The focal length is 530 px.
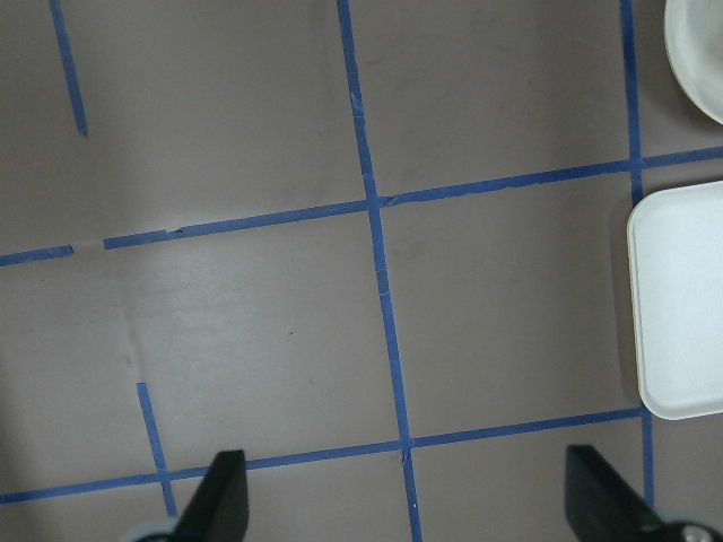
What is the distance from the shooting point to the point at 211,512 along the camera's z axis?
11.5 centimetres

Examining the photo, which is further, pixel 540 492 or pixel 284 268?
pixel 540 492

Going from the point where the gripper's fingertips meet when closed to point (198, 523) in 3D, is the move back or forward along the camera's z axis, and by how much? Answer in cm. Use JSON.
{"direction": "back", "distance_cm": 4.9}

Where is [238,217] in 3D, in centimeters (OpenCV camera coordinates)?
(-11.4, -4.9, 48.0)

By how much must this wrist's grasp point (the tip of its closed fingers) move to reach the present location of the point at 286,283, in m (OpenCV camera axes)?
(-0.084, -0.046, 0.332)

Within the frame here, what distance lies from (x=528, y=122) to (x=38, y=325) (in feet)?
1.615

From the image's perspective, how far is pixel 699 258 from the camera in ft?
1.584

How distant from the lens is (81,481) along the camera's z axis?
532mm

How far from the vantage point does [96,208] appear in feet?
1.571

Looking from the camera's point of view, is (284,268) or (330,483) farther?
(330,483)

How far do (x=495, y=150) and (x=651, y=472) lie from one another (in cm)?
36.0

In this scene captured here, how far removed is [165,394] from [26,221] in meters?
0.205

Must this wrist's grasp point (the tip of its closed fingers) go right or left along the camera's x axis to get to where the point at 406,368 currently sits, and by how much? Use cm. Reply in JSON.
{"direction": "right", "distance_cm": 2.9}

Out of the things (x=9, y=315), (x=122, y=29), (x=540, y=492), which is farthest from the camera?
(x=540, y=492)

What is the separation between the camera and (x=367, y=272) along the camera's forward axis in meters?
0.489

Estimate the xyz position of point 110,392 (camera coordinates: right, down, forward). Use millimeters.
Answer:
(-248, 119, 513)

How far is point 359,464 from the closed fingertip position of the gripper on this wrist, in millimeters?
391

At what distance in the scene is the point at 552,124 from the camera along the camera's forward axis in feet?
1.519

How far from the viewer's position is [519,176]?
18.58 inches

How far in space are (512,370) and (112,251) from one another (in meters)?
0.394

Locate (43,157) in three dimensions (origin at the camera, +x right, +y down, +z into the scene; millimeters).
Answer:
(-288, -102, 470)

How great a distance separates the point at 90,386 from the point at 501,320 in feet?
1.319

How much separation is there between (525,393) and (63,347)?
44.9cm

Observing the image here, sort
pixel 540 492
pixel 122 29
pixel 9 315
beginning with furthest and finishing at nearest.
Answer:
pixel 540 492
pixel 9 315
pixel 122 29

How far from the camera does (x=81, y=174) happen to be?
47.3 centimetres

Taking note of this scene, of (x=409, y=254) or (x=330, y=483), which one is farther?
(x=330, y=483)

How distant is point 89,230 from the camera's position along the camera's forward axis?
483 millimetres
